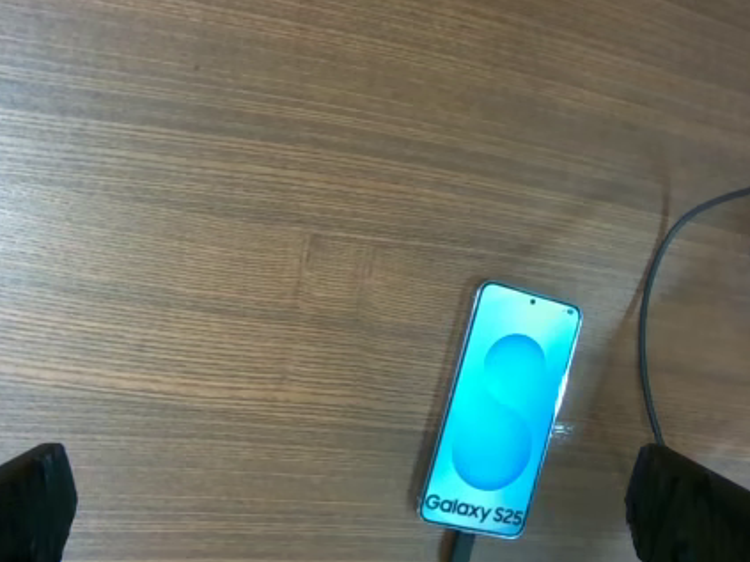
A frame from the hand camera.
Input: What is the current distance between the fingertips and the phone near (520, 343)?
a. 26.5 cm
b. 46.8 cm
Output: a
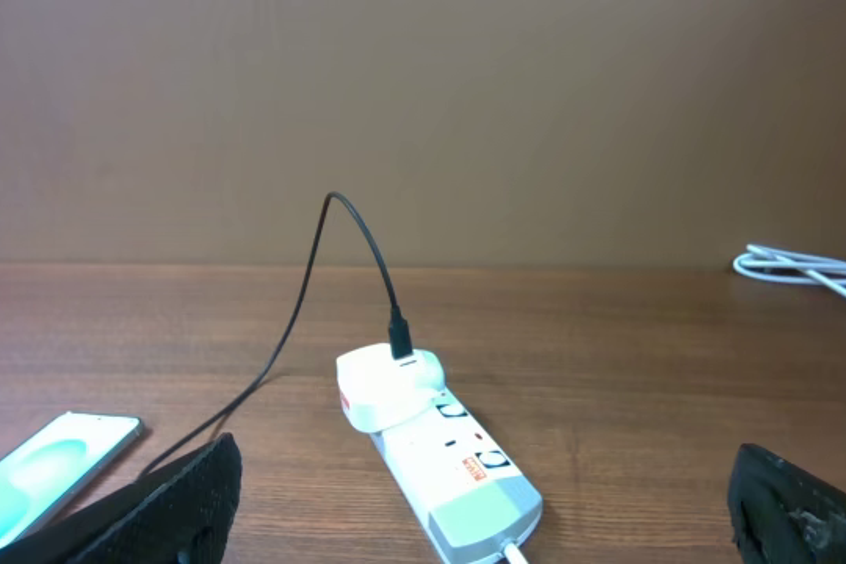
Input: What is the current distance between the fingertips and the phone?
a. 18.1 cm
b. 8.7 cm
c. 37.7 cm
Output: c
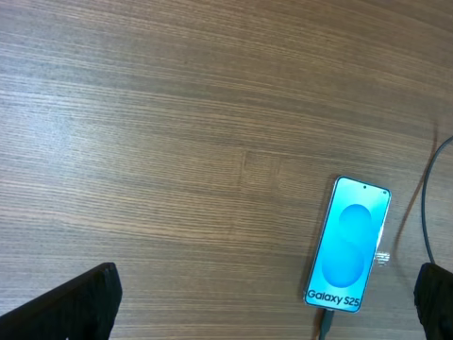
Input: What is the current distance between the fingertips and the phone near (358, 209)?
a. 26.5 cm
b. 14.2 cm
Output: a
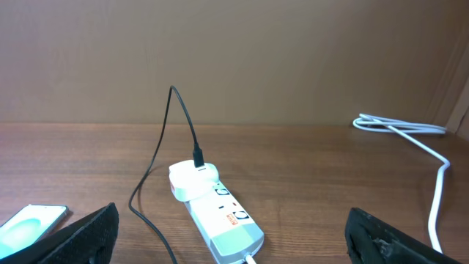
Input: What is the current distance between the fingertips and the phone?
a. 20.1 cm
b. 36.8 cm
c. 11.0 cm
Output: b
